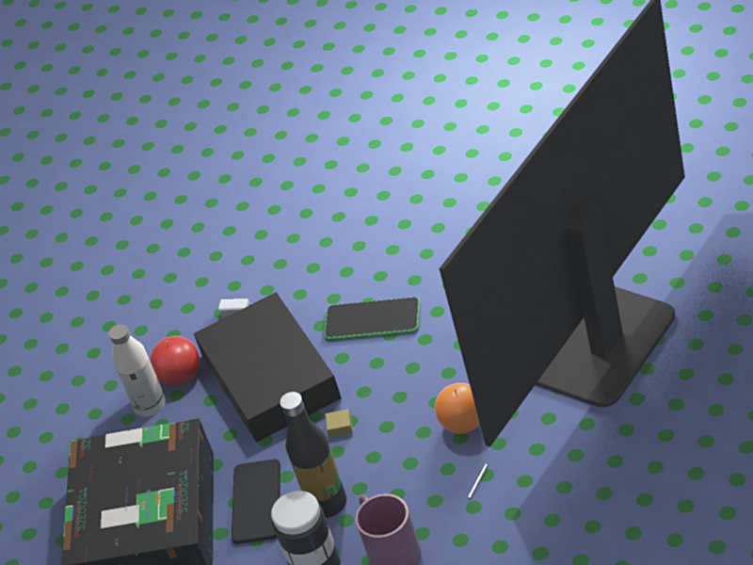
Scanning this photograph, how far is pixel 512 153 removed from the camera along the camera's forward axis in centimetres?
353.0

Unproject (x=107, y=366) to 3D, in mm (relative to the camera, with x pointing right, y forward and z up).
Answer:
(-432, 3376, -135)

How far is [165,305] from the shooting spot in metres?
3.447

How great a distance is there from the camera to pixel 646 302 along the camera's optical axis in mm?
3219

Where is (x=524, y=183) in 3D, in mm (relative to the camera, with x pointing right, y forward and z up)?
(201, 2844, 135)

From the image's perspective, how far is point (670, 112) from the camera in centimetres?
316.7

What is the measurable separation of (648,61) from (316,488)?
78.4 cm

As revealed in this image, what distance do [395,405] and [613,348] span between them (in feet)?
1.115

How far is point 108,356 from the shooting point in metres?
3.392

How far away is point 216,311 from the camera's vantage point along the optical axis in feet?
11.197

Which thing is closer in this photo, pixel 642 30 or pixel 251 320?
pixel 642 30

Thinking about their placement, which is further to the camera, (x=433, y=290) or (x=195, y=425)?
(x=433, y=290)

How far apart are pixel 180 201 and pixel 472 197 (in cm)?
51.7

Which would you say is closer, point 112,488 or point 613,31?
point 112,488

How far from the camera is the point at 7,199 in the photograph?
3.718 metres

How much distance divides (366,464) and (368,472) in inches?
0.60

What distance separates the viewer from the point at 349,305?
334.8 centimetres
